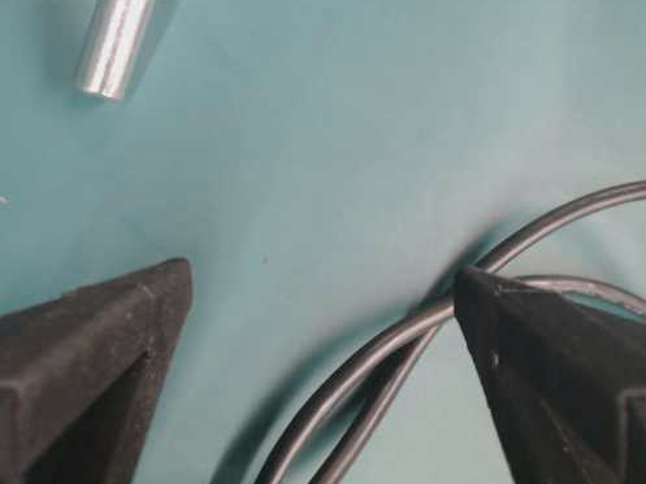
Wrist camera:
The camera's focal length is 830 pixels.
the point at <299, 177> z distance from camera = 201 millimeters.
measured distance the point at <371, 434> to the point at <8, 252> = 88 millimeters.
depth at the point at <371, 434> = 189 millimeters.
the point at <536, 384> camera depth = 124 millimeters.
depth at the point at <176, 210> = 184 millimeters.
